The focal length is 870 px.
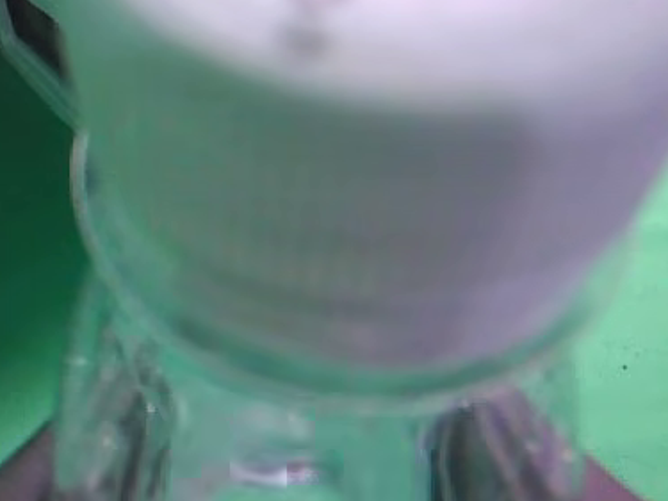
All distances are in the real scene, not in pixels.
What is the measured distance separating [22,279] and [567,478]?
0.474m

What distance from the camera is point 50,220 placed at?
0.552 m

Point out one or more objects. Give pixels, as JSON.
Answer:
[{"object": "white cap", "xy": [385, 32]}, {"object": "clear water bottle", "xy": [305, 480]}]

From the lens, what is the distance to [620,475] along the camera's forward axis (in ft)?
1.357

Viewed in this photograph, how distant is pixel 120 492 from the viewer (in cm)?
7.9

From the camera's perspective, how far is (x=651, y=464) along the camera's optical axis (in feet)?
1.369

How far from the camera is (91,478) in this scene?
0.264 ft

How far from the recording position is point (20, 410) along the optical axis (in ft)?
1.455

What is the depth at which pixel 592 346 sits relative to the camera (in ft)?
1.540

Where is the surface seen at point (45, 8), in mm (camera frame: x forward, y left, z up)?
(570, 194, 163)

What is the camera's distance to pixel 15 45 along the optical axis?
2.225 ft

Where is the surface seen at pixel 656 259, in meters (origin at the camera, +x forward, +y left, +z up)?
(0.515, -0.183, -0.004)
